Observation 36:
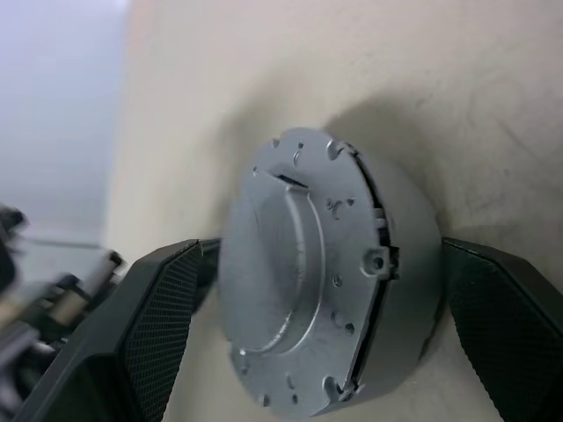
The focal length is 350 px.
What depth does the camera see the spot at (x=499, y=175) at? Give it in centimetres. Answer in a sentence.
Along the camera's viewing axis, the spot at (x=499, y=175) is 9.2 centimeters out.

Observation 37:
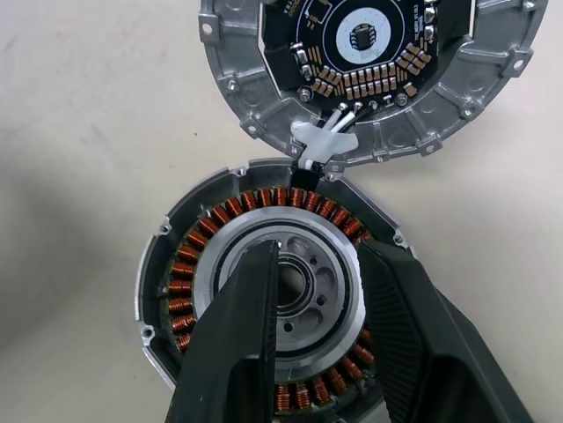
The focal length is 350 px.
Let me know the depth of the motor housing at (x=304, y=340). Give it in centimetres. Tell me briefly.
The depth of the motor housing at (x=304, y=340) is 11.0 centimeters.

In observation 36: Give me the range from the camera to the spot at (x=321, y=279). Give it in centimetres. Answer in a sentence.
Relative to the camera, the spot at (x=321, y=279) sits at a depth of 9.4 centimeters.

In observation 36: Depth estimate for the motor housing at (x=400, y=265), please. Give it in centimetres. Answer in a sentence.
Seen from the camera, the motor housing at (x=400, y=265) lies at a depth of 8.3 centimeters.

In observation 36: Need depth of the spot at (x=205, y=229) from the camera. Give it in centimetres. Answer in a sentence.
The camera is separated from the spot at (x=205, y=229) by 24.8 centimeters.

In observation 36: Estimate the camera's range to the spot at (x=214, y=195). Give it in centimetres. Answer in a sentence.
From the lens, the spot at (x=214, y=195) is about 24.4 centimeters away.

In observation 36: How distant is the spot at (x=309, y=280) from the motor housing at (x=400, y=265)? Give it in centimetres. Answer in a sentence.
The real-world distance between the motor housing at (x=400, y=265) and the spot at (x=309, y=280) is approximately 2.4 centimeters.

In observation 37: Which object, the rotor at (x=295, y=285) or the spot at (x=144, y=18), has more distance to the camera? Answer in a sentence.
Between the rotor at (x=295, y=285) and the spot at (x=144, y=18), the one lying at greater depth is the spot at (x=144, y=18).

